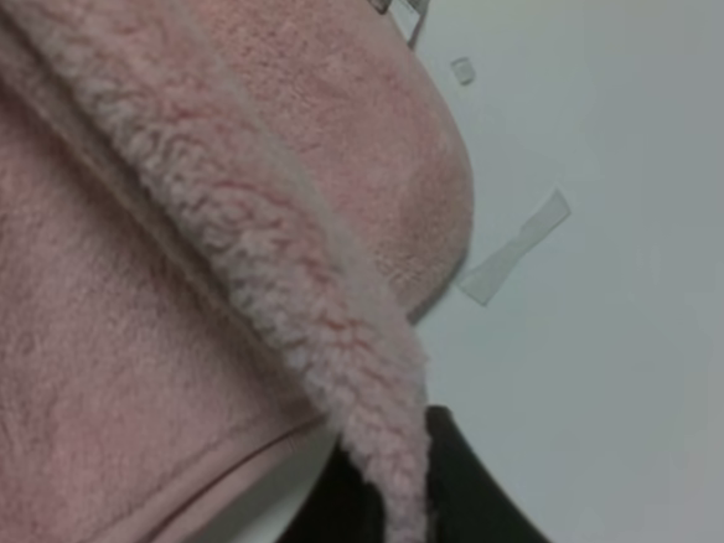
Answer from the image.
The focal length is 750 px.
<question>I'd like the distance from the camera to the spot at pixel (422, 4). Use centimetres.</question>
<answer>Around 20.5 cm</answer>
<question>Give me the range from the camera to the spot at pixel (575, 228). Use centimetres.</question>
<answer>Around 21.3 cm</answer>
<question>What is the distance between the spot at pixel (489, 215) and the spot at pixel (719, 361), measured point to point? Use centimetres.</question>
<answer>Around 8.3 cm</answer>
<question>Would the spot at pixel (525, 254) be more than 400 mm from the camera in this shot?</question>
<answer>No</answer>
